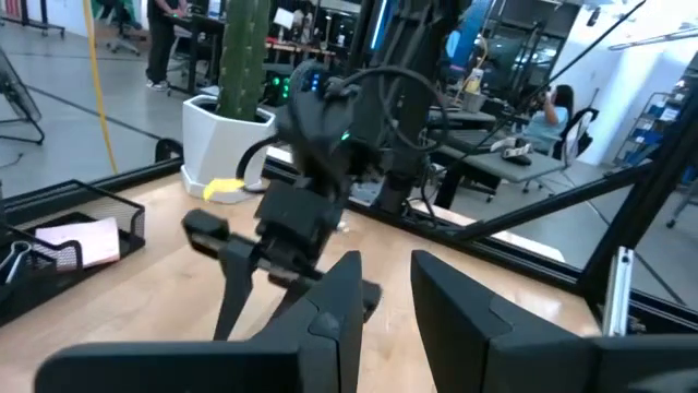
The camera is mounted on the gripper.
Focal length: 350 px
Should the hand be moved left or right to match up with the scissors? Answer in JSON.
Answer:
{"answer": "left"}
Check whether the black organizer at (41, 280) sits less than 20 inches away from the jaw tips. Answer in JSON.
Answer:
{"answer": true}
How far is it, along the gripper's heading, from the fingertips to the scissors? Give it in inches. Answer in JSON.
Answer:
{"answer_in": 7.4}
